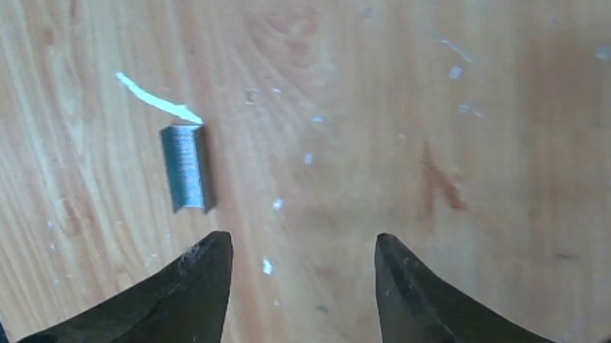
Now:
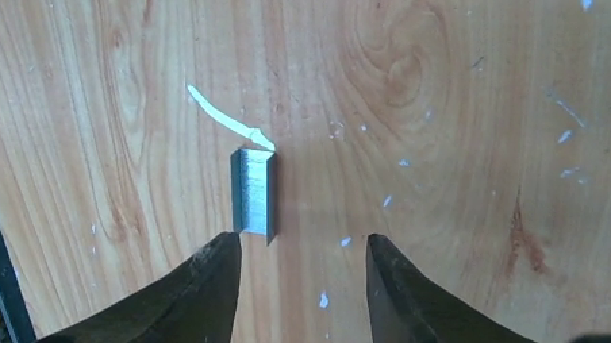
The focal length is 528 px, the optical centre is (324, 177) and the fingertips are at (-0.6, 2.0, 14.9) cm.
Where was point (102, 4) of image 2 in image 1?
[32, 7]
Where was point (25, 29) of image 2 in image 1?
out of view
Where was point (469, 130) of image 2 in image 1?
[370, 79]
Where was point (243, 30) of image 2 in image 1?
[158, 13]
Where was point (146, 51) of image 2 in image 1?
[77, 46]
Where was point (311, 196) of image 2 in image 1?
[240, 163]
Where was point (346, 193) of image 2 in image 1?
[271, 156]
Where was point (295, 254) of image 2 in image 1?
[234, 223]
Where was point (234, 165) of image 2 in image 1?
[166, 142]
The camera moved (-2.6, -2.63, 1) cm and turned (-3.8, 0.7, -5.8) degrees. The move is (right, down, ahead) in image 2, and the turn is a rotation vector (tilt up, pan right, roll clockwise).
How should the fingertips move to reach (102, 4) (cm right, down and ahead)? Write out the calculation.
Same point in image 1: (32, 7)
Lens distortion: small
Corrected for the turn = (32, 7) rotated by (3.8, -0.7, 5.8) degrees = (37, -64)
Disparity in y = -64 − 4 = -68 px
Pixels from centre = -64 − 177 = -241 px
Depth = (focal length × move down − pixels from centre × move ahead) ÷ disparity = (528 × (-2.63) − (-241) × 1) ÷ (-68) = (-1388.64 − (-241)) ÷ (-68) = -1147.64 ÷ (-68) = 16.9 cm
Right of the camera = (x − centre x) × depth ÷ focal length = (102 − 324) × 16.9 ÷ 528 = -7.1 cm
Down from the camera = (y − centre y) × depth ÷ focal length = (4 − 177) × 16.9 ÷ 528 = -5.5 cm
Offset = (right, down, depth) − fingertips = (-7.1, -5.5, 16.9) − (-0.6, 2.0, 14.9) = (-6.5, -7.5, 2.0) cm
Would the fingertips close on that exact spot? no
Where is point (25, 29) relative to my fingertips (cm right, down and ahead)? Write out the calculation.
Same point in image 1: out of view, so can't triangulate
Estimated depth ≈ 17.5 cm
Right of the camera ≈ -10.1 cm
Down from the camera ≈ -5.0 cm
Offset = (right, down, depth) − fingertips = (-10.1, -5.0, 17.5) − (-0.6, 2.0, 14.9) = (-9.5, -7.0, 2.6) cm
Would the fingertips close on that exact spot? no
